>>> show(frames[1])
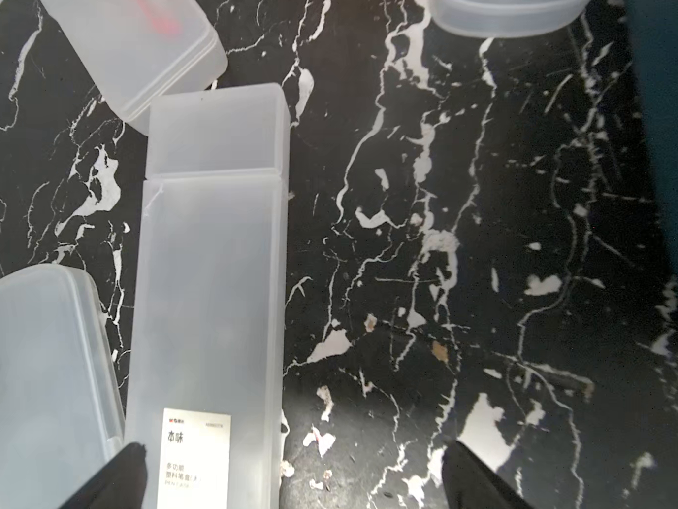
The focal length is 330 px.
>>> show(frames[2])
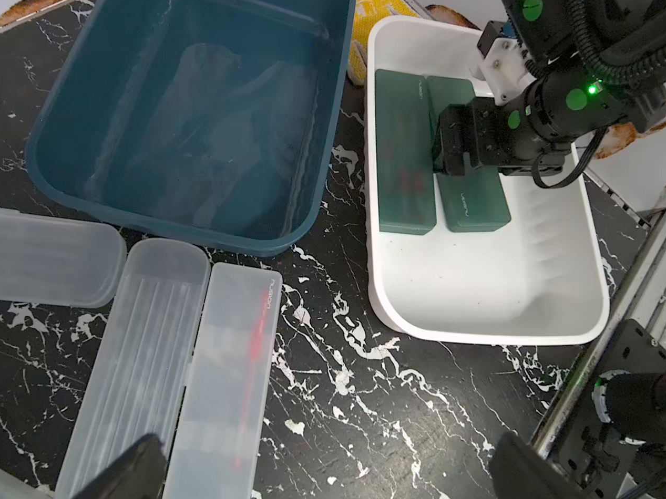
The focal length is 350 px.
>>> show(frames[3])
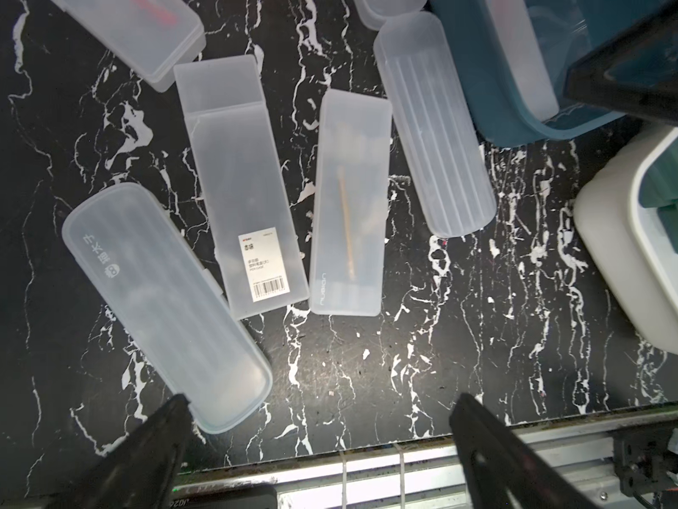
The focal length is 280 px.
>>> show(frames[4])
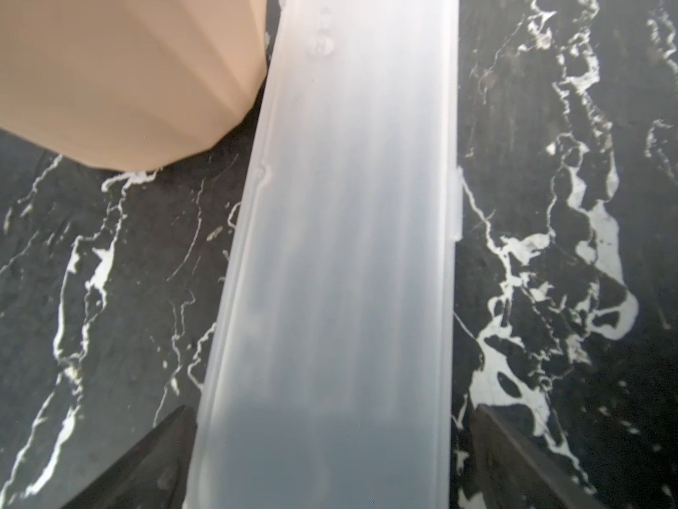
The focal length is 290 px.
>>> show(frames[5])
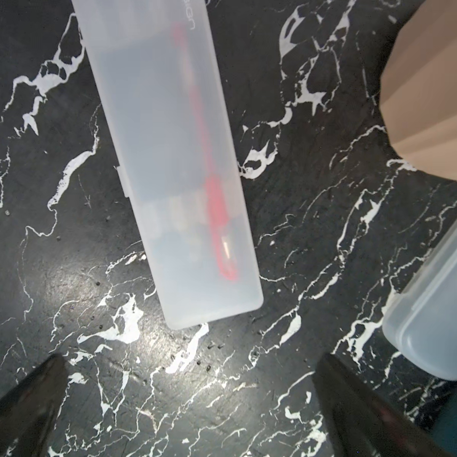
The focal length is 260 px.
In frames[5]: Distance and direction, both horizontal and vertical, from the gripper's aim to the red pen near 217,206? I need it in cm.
I'd say 1.5 cm right and 2.6 cm up.

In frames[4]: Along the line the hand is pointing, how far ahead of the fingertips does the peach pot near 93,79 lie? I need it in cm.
Estimated 1.7 cm.

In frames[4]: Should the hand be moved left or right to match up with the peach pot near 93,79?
Left, I think.

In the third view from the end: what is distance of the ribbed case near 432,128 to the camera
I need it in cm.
It's about 29.6 cm away.

